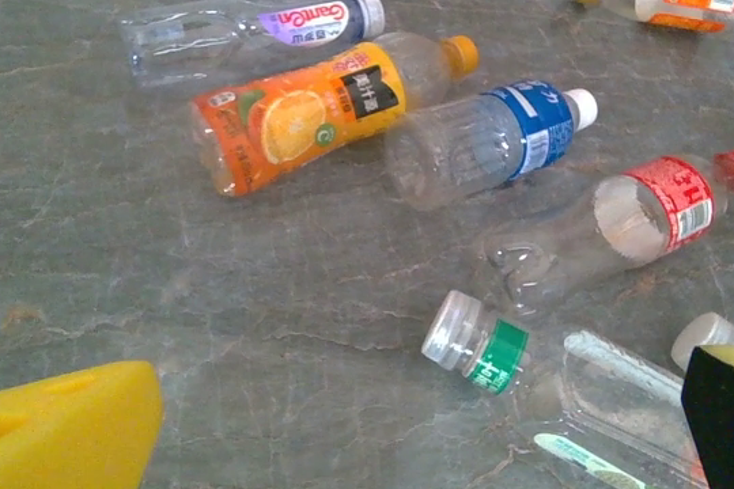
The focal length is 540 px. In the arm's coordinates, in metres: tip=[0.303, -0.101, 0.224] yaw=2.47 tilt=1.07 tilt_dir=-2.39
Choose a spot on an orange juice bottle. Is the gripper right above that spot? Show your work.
Orange juice bottle: pixel (264, 128)
Spot straight below the gripper: (313, 479)
Error right in the picture ≈ -0.050 m
Error up in the picture ≈ 0.169 m
Picture right, in the arm's axes = (cos(yaw), sin(yaw)) = (cos(2.47), sin(2.47)) = (-0.783, 0.622)
Picture up, in the arm's axes = (-sin(yaw), cos(yaw)) = (-0.622, -0.783)
Move = error right × picture right + error up × picture up = -0.050 × (-0.783, 0.622) + 0.169 × (-0.622, -0.783) = (-0.066, -0.163) m
Target = tip + move = (0.303, -0.101) + (-0.066, -0.163) = (0.237, -0.264) m
Distance to move = √((-0.066)² + (-0.163)²) = 0.176 m
Lined up (within 0.02 m)? 0.176 ≥ 0.02, so no
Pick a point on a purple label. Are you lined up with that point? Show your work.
Purple label: pixel (309, 26)
Spot straight below the gripper: (313, 479)
Error right in the picture ≈ -0.035 m
Error up in the picture ≈ 0.270 m
Picture right, in the arm's axes = (cos(yaw), sin(yaw)) = (cos(2.47), sin(2.47)) = (-0.783, 0.622)
Picture up, in the arm's axes = (-sin(yaw), cos(yaw)) = (-0.622, -0.783)
Move = error right × picture right + error up × picture up = -0.035 × (-0.783, 0.622) + 0.270 × (-0.622, -0.783) = (-0.141, -0.233) m
Target = tip + move = (0.303, -0.101) + (-0.141, -0.233) = (0.162, -0.334) m
Distance to move = √((-0.141)² + (-0.233)²) = 0.272 m
Lined up (within 0.02 m)? 0.272 ≥ 0.02, so no
